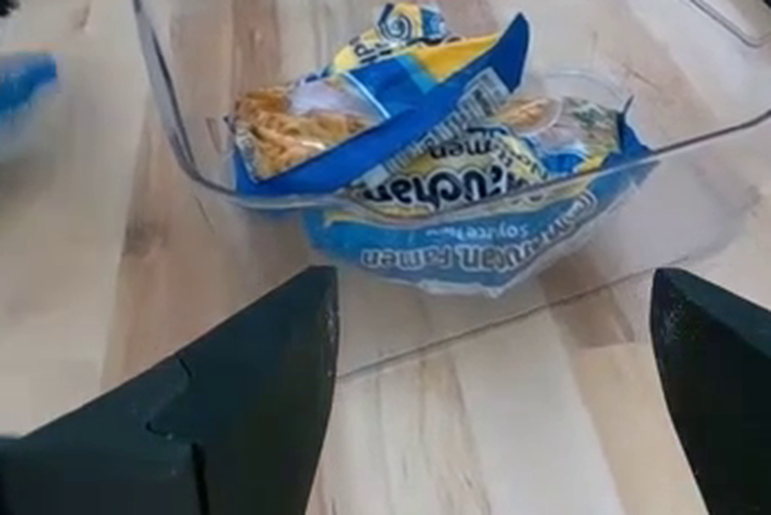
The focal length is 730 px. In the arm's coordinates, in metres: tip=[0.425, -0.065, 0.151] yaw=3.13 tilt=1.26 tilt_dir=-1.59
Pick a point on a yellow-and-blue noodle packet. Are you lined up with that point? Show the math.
Yellow-and-blue noodle packet: pixel (413, 83)
Where the gripper would land if lowered vertically: below the image
Error right in the image ≈ -0.016 m
Error up in the image ≈ 0.157 m
Image right, in the arm's axes = (cos(yaw), sin(yaw)) = (cos(3.13), sin(3.13)) = (-1.000, 0.012)
Image up, in the arm's axes = (-sin(yaw), cos(yaw)) = (-0.012, -1.000)
Move = error right · image right + error up · image up = -0.016 · (-1.000, 0.012) + 0.157 · (-0.012, -1.000) = (0.014, -0.157) m
Goal = tip + move = (0.425, -0.065) + (0.014, -0.157) = (0.439, -0.222) m
Distance to move = √(0.014² + (-0.157)²) = 0.158 m
Lined up (within 0.02 m)? 0.158 ≥ 0.02, so no
